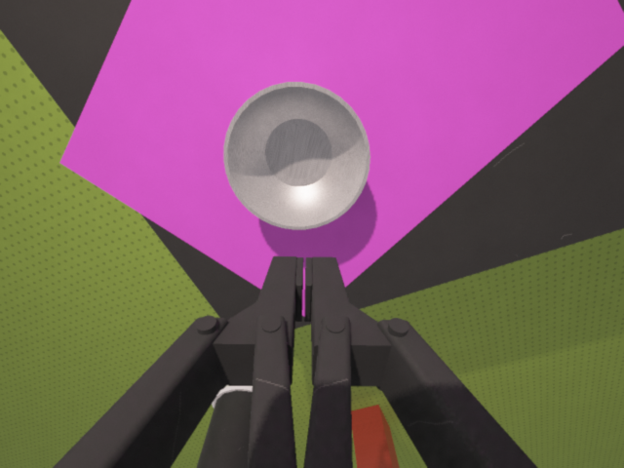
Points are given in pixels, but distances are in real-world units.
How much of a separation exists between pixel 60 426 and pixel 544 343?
3118 millimetres

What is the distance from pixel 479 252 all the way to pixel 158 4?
373mm

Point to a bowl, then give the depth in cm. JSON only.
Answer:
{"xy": [296, 155], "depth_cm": 25.4}

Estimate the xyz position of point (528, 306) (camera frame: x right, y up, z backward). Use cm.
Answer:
(111.8, -37.4, -142.1)

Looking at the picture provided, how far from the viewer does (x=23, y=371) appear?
1.614m

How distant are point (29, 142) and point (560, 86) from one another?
4.892ft

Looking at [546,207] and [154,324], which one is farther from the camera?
[154,324]

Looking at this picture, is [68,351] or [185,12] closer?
[185,12]

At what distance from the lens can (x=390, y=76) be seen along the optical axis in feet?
0.749

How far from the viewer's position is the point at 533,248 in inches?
12.16

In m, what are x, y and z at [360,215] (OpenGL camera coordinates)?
(0.050, 0.019, -0.287)

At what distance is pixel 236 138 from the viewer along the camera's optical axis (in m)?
0.220

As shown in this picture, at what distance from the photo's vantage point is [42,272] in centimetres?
128.7

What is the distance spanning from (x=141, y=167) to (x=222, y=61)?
0.123 metres

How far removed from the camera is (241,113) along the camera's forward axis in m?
0.202

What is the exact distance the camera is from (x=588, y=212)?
289 mm

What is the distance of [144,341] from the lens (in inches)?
59.39
